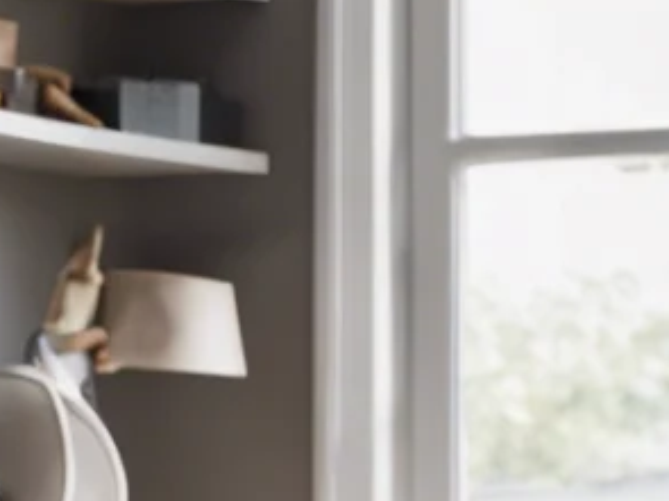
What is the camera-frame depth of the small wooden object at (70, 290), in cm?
416.4
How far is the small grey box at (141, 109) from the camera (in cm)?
426.6
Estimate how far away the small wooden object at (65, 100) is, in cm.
416.0
